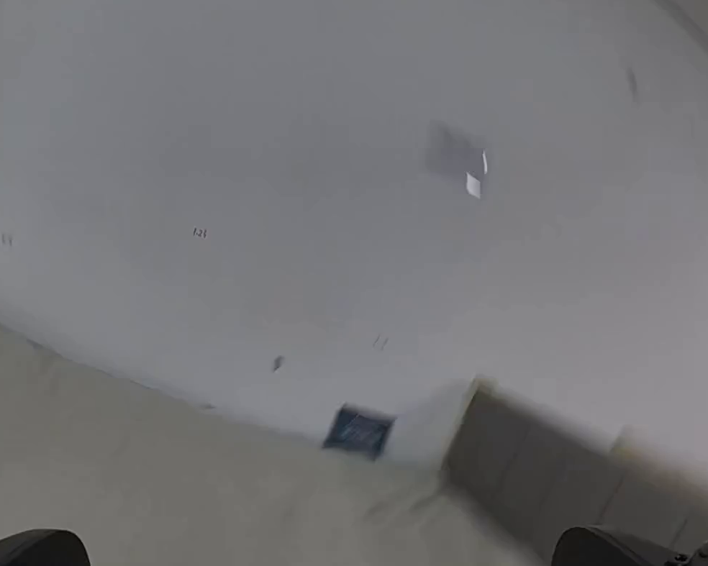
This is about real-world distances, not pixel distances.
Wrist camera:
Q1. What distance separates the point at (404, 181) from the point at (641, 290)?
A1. That's roughly 1091mm.

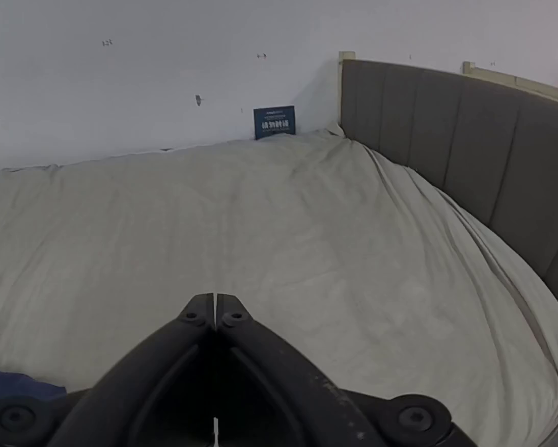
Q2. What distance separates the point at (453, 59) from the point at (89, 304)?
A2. That's roughly 1791mm.

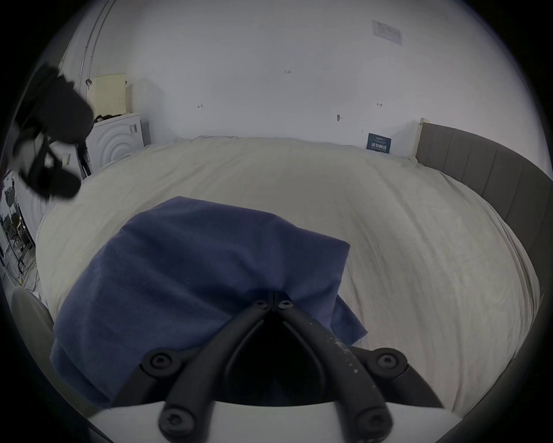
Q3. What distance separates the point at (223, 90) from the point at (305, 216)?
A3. That's roughly 1185mm.

